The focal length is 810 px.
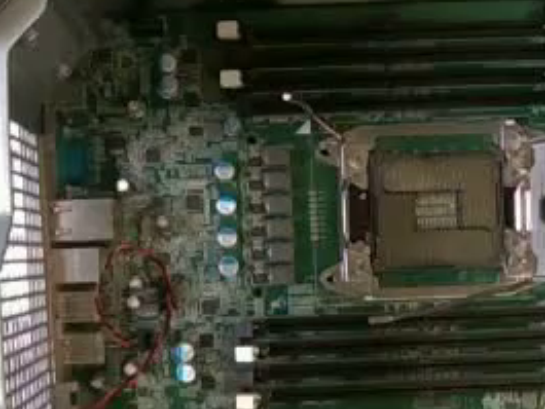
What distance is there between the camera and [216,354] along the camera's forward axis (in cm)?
35.6

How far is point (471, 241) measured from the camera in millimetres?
361

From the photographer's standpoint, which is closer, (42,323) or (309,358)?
(42,323)

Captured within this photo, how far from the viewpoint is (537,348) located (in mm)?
362

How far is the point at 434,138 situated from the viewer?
367 mm

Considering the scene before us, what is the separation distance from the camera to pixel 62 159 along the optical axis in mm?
352

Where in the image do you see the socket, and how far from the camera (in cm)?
(437, 206), 36.2 cm

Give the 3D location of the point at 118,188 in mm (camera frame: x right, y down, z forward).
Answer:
(-68, -7, 359)

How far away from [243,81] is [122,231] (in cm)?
8.4

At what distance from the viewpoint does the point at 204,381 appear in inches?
13.92

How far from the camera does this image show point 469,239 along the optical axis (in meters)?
0.361

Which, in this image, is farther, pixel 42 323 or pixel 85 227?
pixel 85 227

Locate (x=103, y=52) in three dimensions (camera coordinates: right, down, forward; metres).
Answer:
(-0.075, -0.067, 0.364)

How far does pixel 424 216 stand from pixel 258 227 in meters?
0.073

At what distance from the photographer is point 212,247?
360 millimetres

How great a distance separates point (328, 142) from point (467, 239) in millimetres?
75

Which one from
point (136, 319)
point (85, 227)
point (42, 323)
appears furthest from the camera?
point (136, 319)

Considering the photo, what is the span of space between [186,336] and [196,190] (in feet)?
0.214
